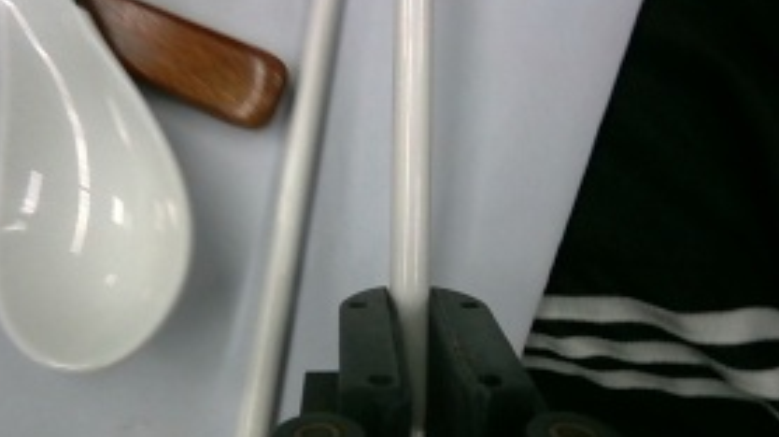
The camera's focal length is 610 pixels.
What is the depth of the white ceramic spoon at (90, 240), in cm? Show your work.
Physical size ≈ 6.7 cm
Edge pixels: (86, 13), (93, 369)
Apparent size = √((93 − 86)² + (369 − 13)²) = 356 px
Distance = focal length × physical size / apparent size = 610 × 6.7 / 356 = 11.5 cm
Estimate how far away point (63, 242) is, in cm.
11.6
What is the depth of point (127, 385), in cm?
13.2
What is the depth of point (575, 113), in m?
0.126
